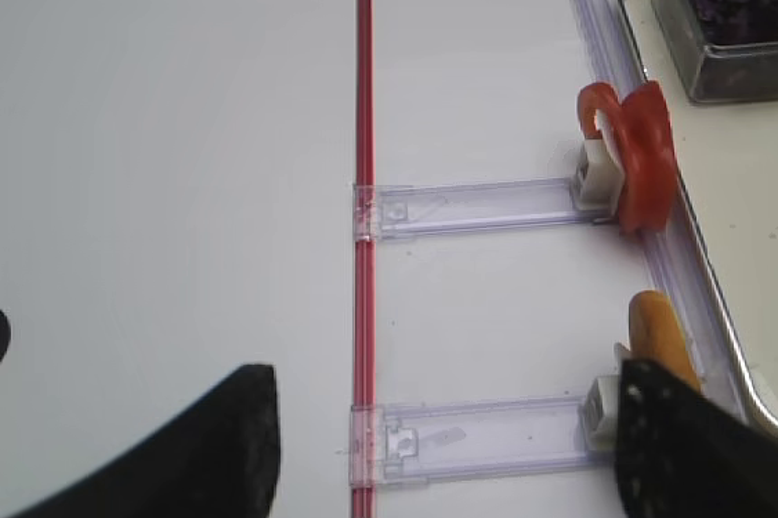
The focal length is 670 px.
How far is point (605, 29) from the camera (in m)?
0.49
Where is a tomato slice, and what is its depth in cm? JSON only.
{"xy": [637, 119], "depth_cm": 36.1}
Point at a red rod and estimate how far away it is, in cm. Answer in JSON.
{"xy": [364, 352], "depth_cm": 35.8}
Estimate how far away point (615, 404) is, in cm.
10.4
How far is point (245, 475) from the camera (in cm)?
9.2
